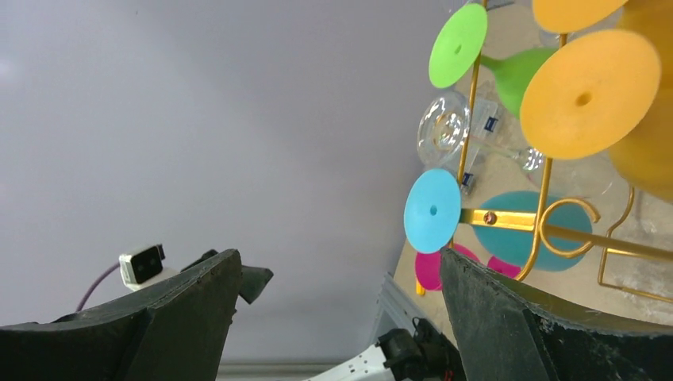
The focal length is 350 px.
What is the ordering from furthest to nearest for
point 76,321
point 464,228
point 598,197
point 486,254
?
point 464,228 > point 486,254 > point 598,197 > point 76,321

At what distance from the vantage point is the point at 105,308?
0.266 feet

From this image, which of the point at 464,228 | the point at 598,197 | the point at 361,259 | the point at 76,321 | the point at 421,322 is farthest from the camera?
the point at 361,259

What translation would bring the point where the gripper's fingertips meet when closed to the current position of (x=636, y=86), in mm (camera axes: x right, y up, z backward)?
(152, 82, -26)

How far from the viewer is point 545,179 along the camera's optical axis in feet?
0.707

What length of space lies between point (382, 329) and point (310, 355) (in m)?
0.216

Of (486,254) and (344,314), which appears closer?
(486,254)

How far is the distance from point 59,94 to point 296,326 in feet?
2.408

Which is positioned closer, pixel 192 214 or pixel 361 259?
pixel 192 214

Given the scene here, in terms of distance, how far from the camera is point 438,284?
0.546 meters

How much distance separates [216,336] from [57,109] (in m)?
0.745

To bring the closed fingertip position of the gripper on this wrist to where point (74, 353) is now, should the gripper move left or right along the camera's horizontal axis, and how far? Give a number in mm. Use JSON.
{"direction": "left", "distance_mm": 42}

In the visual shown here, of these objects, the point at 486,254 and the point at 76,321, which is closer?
the point at 76,321

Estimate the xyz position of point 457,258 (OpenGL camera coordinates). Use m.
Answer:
(0.042, -0.023, -0.125)

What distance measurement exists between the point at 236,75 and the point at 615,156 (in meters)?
0.667

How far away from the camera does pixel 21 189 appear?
0.651 meters

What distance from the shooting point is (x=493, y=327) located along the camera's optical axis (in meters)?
0.094

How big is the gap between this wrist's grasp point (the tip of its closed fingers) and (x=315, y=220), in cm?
71.3

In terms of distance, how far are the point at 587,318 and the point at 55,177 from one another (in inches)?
33.59

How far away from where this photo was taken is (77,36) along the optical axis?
618 millimetres

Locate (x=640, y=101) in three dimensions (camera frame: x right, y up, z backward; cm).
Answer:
(15.0, 4.7, -17.1)

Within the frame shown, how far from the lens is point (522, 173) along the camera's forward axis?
621 millimetres

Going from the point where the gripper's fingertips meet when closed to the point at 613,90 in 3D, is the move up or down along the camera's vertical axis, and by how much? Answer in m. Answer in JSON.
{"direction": "up", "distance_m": 0.083}

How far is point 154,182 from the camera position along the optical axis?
72.1 centimetres

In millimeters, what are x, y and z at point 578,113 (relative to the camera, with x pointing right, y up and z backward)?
(138, 48, -200)

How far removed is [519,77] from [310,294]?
73.8cm

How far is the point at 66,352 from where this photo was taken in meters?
0.054
